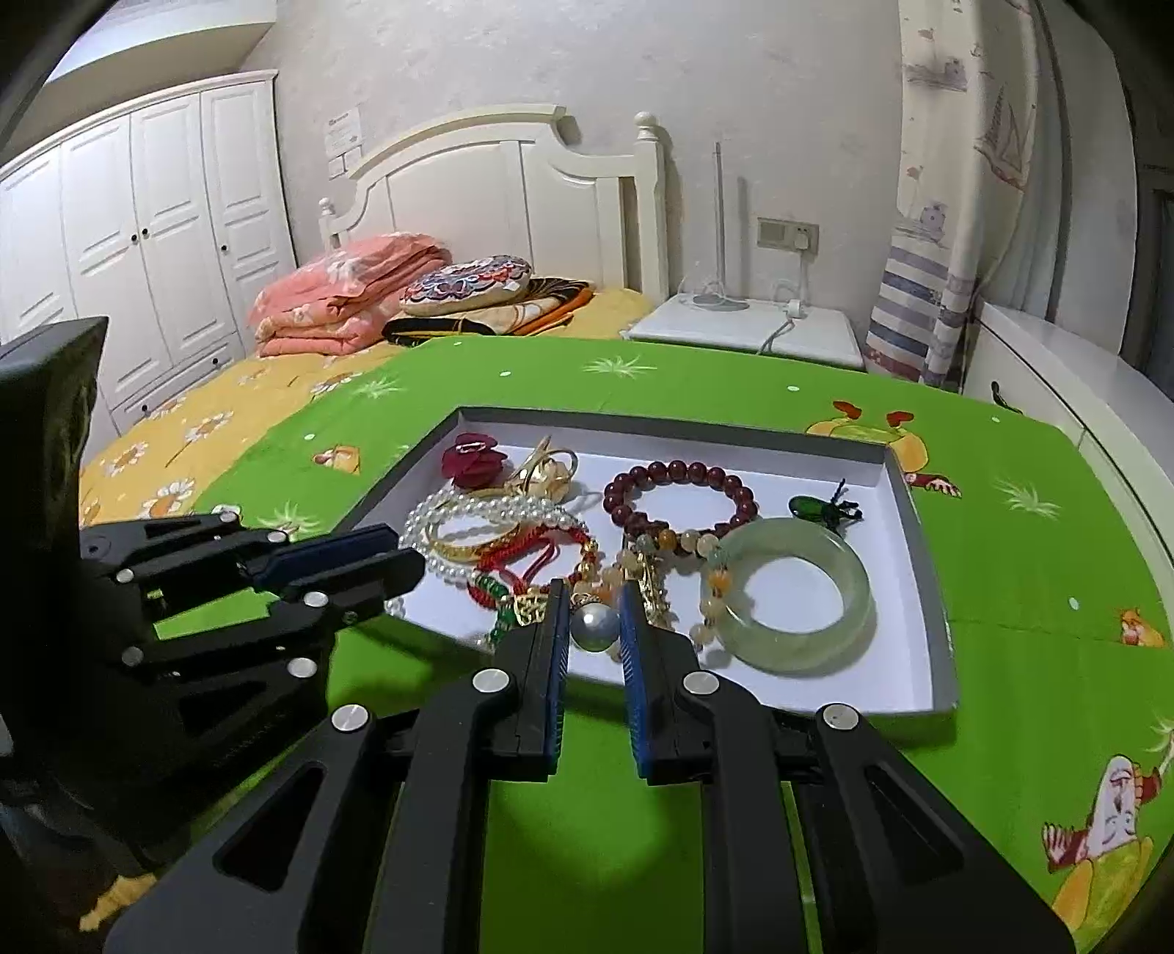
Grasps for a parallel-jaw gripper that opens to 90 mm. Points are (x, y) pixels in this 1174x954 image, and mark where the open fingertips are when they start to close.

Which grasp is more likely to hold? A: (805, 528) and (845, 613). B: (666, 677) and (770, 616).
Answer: B

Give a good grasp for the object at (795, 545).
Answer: [[688, 600], [872, 611]]

